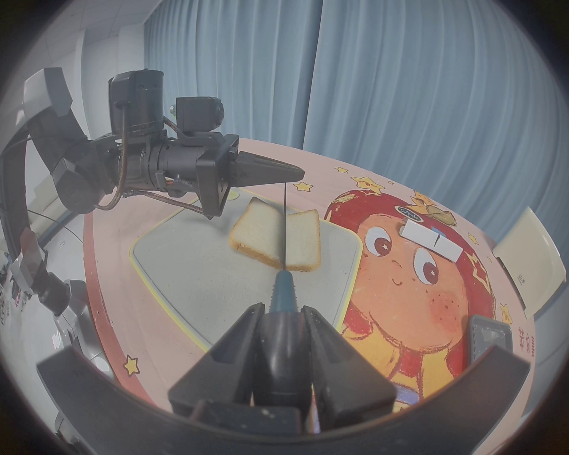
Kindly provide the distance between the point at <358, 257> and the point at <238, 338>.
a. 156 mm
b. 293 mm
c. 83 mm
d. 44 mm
a

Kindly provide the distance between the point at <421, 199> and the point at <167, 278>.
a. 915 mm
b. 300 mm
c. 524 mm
c

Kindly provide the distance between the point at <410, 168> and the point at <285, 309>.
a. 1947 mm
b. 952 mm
b

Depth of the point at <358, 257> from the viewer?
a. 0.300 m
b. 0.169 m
b

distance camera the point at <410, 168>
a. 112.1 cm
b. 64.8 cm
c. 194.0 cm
b

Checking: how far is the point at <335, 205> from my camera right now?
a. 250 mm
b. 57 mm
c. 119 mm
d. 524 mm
a

